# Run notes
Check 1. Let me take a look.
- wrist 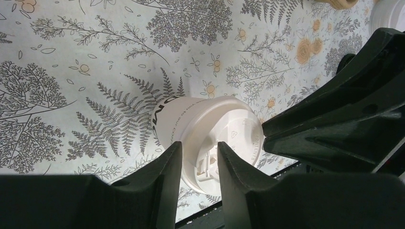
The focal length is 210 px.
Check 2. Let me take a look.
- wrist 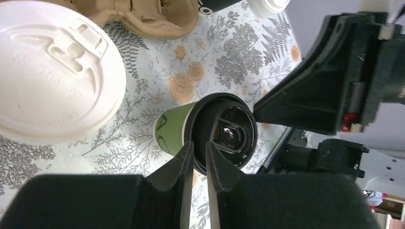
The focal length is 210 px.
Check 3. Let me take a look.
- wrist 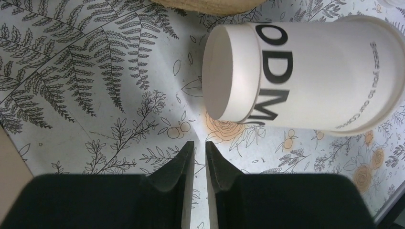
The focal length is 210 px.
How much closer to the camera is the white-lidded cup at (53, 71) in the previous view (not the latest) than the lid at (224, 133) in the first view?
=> 38 mm
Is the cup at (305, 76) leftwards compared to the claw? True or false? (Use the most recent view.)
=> false
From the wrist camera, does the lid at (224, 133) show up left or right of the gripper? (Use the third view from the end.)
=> right
